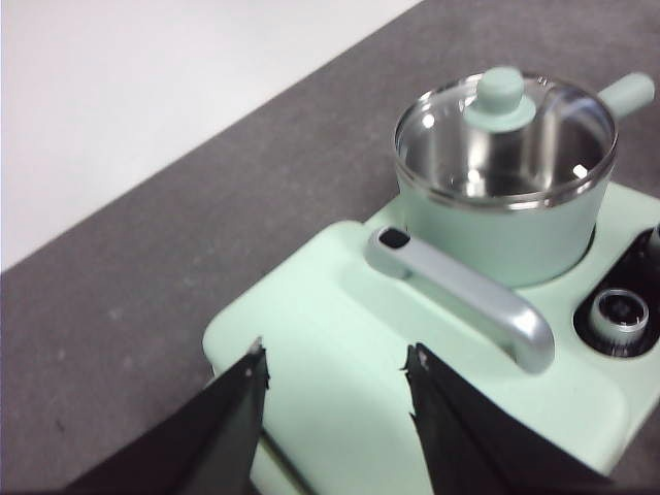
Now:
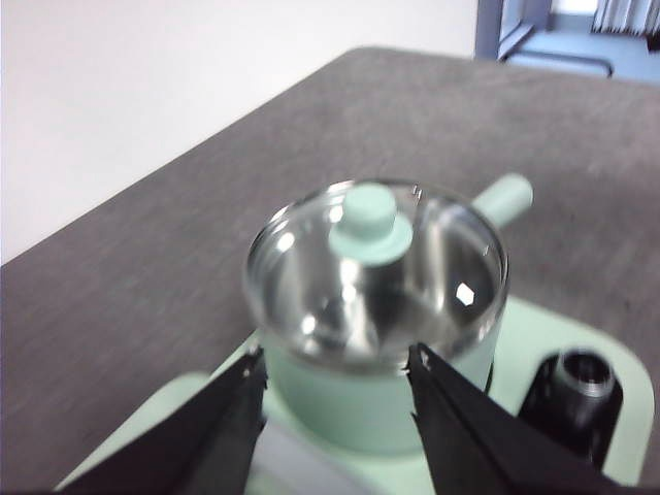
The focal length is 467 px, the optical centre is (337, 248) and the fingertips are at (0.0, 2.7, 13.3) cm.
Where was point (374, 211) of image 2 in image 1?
[505, 87]
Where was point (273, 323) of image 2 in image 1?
[417, 172]
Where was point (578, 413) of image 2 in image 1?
out of view
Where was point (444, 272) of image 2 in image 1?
[555, 157]
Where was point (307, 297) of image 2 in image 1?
[439, 172]
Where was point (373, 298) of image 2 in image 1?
[492, 182]
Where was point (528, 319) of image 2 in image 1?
[632, 200]
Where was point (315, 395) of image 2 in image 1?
[446, 228]
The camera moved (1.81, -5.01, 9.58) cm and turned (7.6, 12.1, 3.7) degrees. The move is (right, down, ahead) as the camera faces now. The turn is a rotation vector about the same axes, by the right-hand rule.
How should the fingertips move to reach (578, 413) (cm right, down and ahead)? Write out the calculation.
In image 1: out of view, so can't triangulate
Estimated depth ~ 28.8 cm
Right of the camera ~ 14.7 cm
Down from the camera ~ 10.1 cm
From the fingertips = (right, down, depth) - fingertips = (14.7, 10.1, 28.8) - (0.0, 2.7, 13.3) = (14.7, 7.4, 15.5) cm
Between the fingers? no
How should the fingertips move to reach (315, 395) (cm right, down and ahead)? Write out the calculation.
In image 1: (446, 228)
Lens distortion: small
Without the rotation = (446, 228) rotated by (-7.6, -12.1, -3.7) degrees = (346, 286)
Shift in y = 286 - 395 = -109 px
Pixels from centre = 286 - 248 = 38 px
Depth = (focal length * move down - pixels from centre * move ahead) / shift = (467 * (-5.01) - 38 * 9.58) / (-109) = (-2339.67 - 364.04) / (-109) = -2703.71 / (-109) = 24.8 cm
Right of the camera = (x - centre x) * depth / focal length = (315 - 337) * 24.8 / 467 = -1.2 cm
Down from the camera = (y - centre y) * depth / focal length = (395 - 248) * 24.8 / 467 = 7.8 cm
From the fingertips = (right, down, depth) - fingertips = (-1.2, 7.8, 24.8) - (0.0, 2.7, 13.3) = (-1.2, 5.1, 11.5) cm
Between the fingers? no
